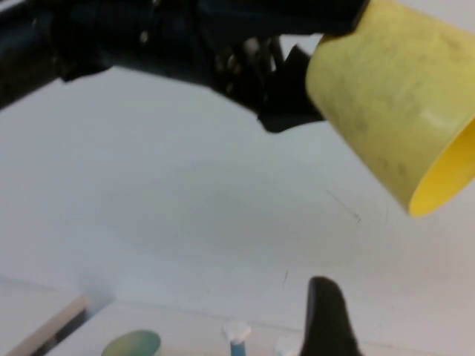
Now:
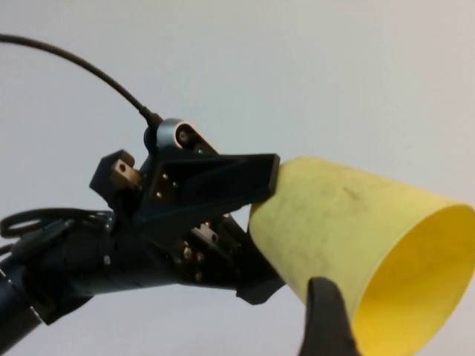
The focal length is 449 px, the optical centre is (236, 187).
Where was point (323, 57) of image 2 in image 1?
out of view
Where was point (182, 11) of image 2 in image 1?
out of view
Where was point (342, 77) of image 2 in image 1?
out of view
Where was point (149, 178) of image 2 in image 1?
out of view
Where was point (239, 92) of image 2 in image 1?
out of view
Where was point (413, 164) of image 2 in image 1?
out of view
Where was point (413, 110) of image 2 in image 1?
out of view
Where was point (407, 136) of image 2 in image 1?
out of view
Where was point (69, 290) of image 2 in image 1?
[91, 55]
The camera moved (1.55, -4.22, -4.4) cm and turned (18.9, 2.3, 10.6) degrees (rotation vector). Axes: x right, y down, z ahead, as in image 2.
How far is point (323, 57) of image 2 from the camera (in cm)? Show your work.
Same point in image 1: out of view, so can't triangulate
Estimated depth: about 60.1 cm
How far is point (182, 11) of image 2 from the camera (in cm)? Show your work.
Same point in image 1: out of view, so can't triangulate
Estimated depth: about 58.7 cm
